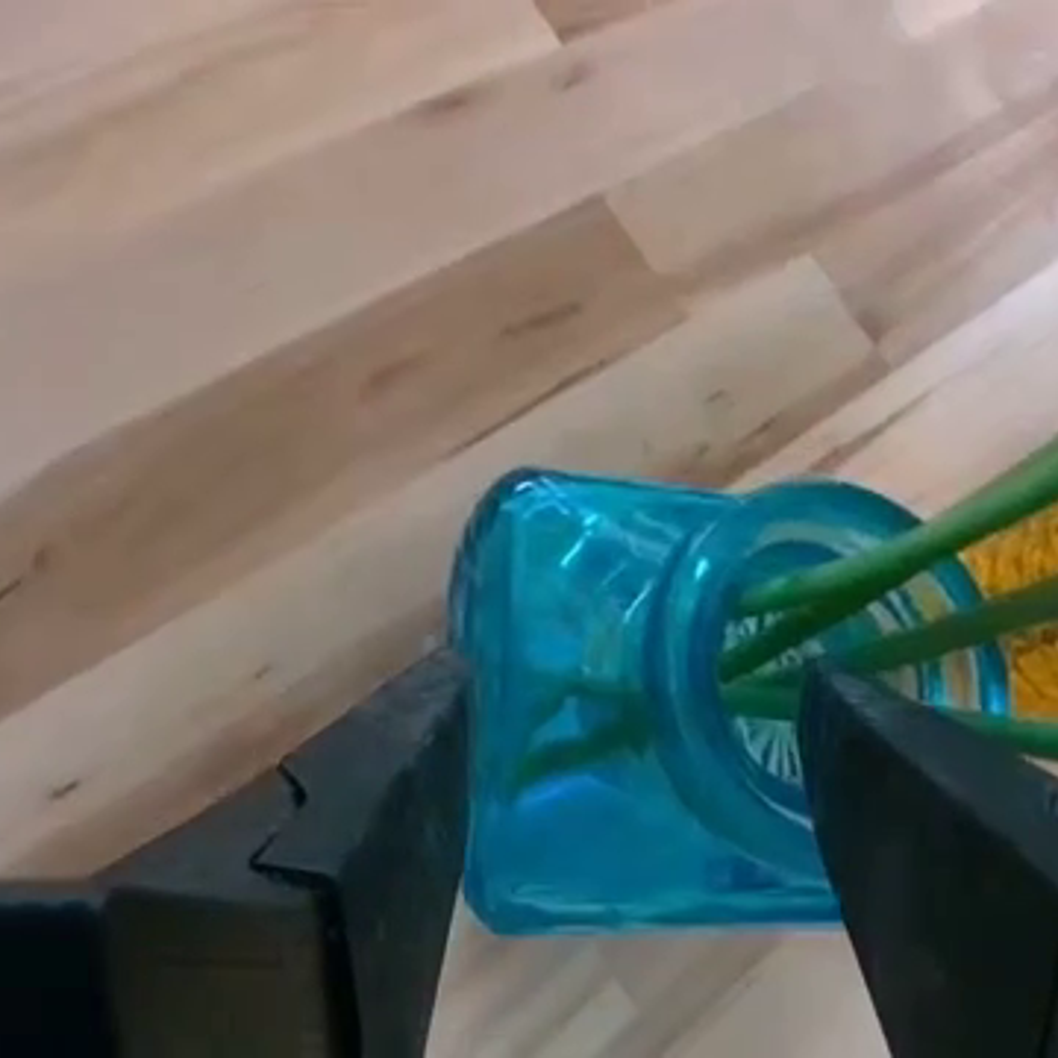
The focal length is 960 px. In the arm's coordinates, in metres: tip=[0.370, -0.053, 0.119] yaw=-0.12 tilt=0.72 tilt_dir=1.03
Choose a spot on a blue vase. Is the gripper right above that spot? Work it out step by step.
Blue vase: pixel (639, 818)
Where the gripper would land: (569, 726)
Gap right in the picture: about 0.012 m
Gap up in the picture: about -0.013 m
Picture right, in the arm's axes = (cos(yaw), sin(yaw)) = (cos(-0.12), sin(-0.12)) = (0.993, -0.120)
Picture up, in the arm's axes = (-sin(yaw), cos(yaw)) = (0.120, 0.993)
Move = gap right * picture right + gap up * picture up = 0.012 * (0.993, -0.120) + (-0.013) * (0.120, 0.993) = (0.010, -0.014) m
Goal = tip + move = (0.370, -0.053) + (0.010, -0.014) = (0.380, -0.067) m
Length of the move = sqrt(0.010^2 + (-0.014)^2) = 0.017 m
Lined up (within 0.02 m)? 0.017 < 0.02, so yes
